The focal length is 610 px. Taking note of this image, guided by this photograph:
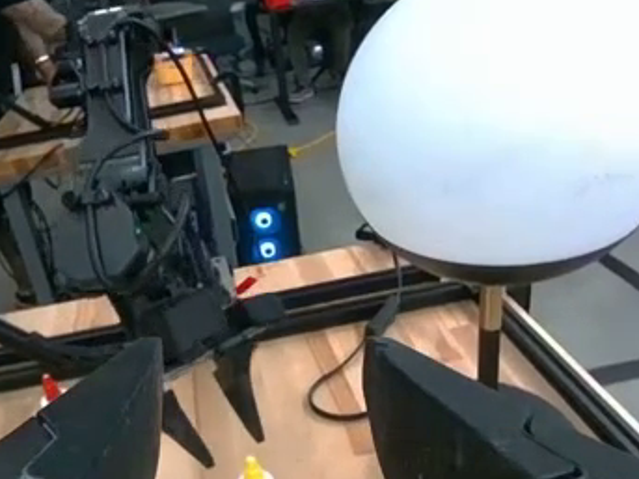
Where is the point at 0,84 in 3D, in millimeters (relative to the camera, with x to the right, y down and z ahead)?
(-966, -475, 1728)

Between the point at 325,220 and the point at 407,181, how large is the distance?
251.3 centimetres

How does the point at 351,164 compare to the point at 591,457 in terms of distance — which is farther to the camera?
the point at 351,164

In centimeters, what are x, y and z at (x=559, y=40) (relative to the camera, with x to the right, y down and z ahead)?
(11.8, -9.9, 32.8)

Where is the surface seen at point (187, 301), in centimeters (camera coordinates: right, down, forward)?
(-9.7, 4.5, 43.3)

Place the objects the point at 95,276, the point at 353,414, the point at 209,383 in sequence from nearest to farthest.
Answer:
the point at 95,276 < the point at 353,414 < the point at 209,383

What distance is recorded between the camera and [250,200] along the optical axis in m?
2.101

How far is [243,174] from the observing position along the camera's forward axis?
2.220m

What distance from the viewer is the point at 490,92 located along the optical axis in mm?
330

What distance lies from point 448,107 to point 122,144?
0.284 metres

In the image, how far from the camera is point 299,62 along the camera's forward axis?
4437 millimetres

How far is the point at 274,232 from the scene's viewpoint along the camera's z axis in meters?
2.153

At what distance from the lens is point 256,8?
4.181m

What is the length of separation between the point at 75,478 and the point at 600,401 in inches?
23.89

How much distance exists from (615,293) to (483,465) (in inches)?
93.53

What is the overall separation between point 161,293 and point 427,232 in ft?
0.711

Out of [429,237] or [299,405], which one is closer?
[429,237]

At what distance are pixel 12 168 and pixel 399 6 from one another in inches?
58.86

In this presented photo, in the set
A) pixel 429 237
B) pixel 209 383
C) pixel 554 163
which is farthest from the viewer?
pixel 209 383

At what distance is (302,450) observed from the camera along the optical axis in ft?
1.878

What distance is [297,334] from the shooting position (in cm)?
73.8

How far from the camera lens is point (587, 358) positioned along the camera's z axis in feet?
6.396

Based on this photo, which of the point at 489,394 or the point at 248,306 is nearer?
the point at 489,394
